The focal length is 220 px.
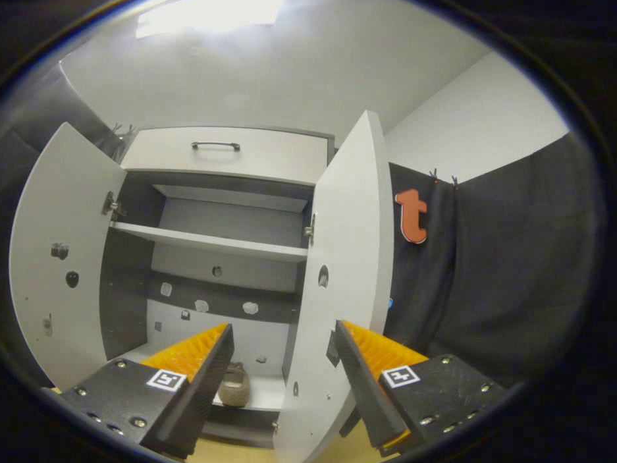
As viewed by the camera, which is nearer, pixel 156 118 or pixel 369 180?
pixel 369 180

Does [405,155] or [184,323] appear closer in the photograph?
[184,323]

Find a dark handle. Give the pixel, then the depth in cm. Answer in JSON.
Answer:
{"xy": [215, 144], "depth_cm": 43.0}

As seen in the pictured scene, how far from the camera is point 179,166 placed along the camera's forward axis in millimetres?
400

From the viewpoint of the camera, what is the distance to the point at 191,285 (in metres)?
0.595

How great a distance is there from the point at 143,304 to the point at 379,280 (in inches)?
29.31

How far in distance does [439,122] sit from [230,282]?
2.385 meters

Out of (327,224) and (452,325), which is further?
(452,325)

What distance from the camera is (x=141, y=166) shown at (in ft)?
1.246

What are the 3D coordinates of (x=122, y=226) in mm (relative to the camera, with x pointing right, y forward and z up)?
(-444, 366, 18)

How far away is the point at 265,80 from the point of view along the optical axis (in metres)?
1.706

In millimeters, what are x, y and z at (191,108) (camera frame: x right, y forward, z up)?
(-1407, 1961, 1797)

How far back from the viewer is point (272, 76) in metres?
1.662

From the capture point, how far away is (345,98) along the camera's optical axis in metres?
2.039

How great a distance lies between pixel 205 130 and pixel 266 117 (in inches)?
93.21

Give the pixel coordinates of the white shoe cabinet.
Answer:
[228, 257]

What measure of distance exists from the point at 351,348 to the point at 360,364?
20mm

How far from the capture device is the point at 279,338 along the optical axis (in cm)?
61.0

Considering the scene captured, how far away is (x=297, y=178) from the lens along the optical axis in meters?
0.445
